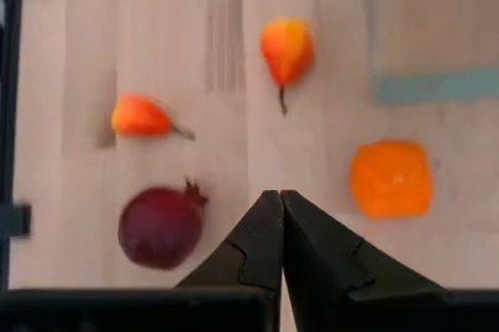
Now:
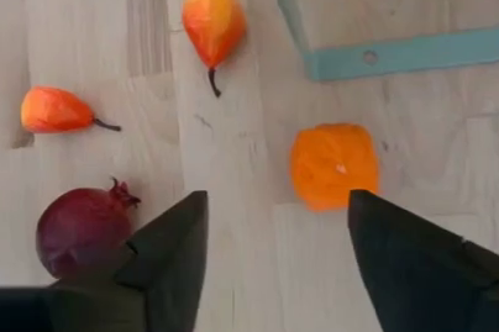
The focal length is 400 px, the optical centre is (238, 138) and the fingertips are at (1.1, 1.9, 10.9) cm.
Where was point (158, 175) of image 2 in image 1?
[225, 179]
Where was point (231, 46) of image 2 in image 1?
[300, 69]
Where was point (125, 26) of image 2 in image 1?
[204, 50]
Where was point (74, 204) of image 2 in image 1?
[153, 200]
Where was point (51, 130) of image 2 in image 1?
[134, 133]
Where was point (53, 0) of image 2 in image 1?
[143, 26]
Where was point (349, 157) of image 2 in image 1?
[406, 171]
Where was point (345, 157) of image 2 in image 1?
[402, 170]
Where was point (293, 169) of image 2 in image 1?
[352, 179]
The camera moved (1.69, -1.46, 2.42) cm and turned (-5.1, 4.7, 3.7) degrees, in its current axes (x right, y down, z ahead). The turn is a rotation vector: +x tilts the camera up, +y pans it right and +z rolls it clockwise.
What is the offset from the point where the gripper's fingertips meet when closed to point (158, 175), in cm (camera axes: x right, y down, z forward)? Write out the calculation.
In image 1: (225, 179)
Lens distortion: small
Without the rotation = (225, 179) rotated by (5.1, -4.7, -3.7) degrees = (194, 145)
Shift in x = 194 − 158 = 36 px
Pixels from centre = 194 − 238 = -44 px
Depth = (focal length × move right − pixels from centre × move ahead) ÷ shift = (400 × 1.69 − (-44) × 2.42) ÷ 36 = (676 − (-106.48)) ÷ 36 = 782.48 ÷ 36 = 21.7 cm
Right of the camera = (x − centre x) × depth ÷ focal length = (158 − 238) × 21.7 ÷ 400 = -4.3 cm
Down from the camera = (y − centre y) × depth ÷ focal length = (175 − 138) × 21.7 ÷ 400 = 2.0 cm
From the fingertips = (right, down, depth) − fingertips = (-4.3, 2.0, 21.7) − (1.1, 1.9, 10.9) = (-5.4, 0.1, 10.8) cm
Is that point where the fingertips would close? no
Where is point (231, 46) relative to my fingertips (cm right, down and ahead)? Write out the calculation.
In image 1: (300, 69)
Lens distortion: small
Without the rotation = (300, 69) rotated by (5.1, -4.7, -3.7) degrees = (262, 30)
Shift in x = 262 − 231 = 31 px
Pixels from centre = 262 − 238 = 24 px
Depth = (focal length × move right − pixels from centre × move ahead) ÷ shift = (400 × 1.69 − 24 × 2.42) ÷ 31 = (676 − 58.08) ÷ 31 = 617.92 ÷ 31 = 19.9 cm
Right of the camera = (x − centre x) × depth ÷ focal length = (231 − 238) × 19.9 ÷ 400 = -0.3 cm
Down from the camera = (y − centre y) × depth ÷ focal length = (46 − 138) × 19.9 ÷ 400 = -4.6 cm
From the fingertips = (right, down, depth) − fingertips = (-0.3, -4.6, 19.9) − (1.1, 1.9, 10.9) = (-1.4, -6.5, 9.0) cm
Is that point where the fingertips would close? no
